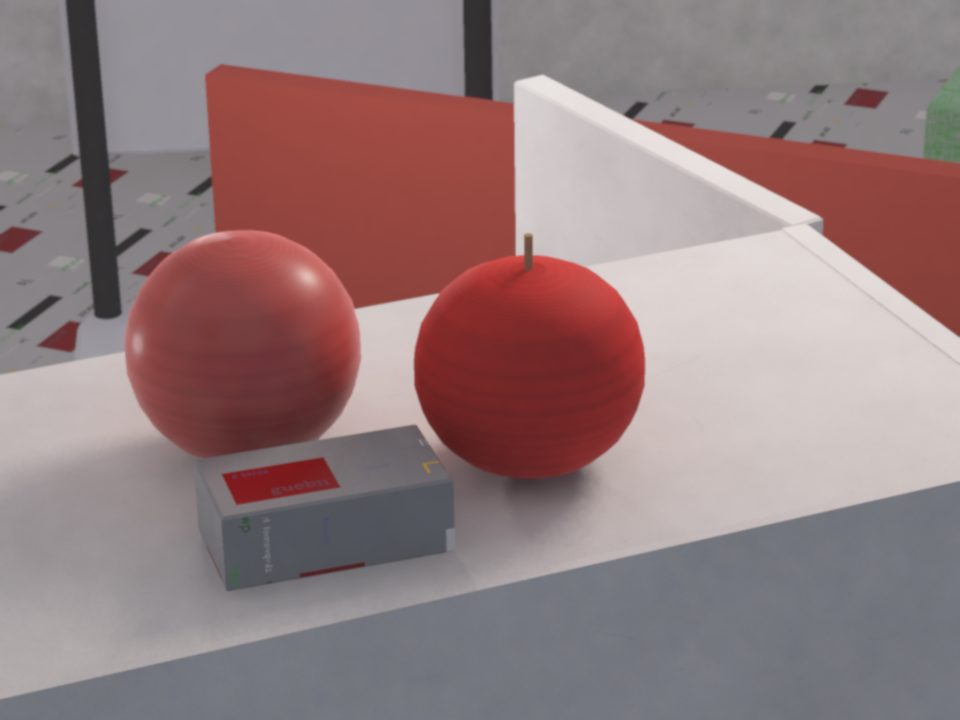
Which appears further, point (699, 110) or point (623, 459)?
point (699, 110)

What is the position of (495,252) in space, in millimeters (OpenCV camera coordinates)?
(9, -62, 1478)

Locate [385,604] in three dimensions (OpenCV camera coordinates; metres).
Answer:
(-0.024, 0.063, 0.663)

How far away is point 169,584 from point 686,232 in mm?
324

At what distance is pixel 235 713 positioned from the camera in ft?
2.15

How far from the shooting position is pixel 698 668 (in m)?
0.71

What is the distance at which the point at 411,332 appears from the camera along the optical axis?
2.652 feet

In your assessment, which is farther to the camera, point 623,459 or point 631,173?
point 631,173

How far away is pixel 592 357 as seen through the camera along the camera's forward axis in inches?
27.17

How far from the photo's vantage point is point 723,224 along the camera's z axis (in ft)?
3.00

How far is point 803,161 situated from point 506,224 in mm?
185

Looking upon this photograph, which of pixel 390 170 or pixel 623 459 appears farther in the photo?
pixel 390 170

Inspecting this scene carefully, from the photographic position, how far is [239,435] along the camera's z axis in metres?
0.70

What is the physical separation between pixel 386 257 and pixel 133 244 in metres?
2.43

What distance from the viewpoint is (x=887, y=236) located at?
1.38 meters

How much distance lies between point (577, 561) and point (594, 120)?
32.7cm

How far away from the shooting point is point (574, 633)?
686 mm
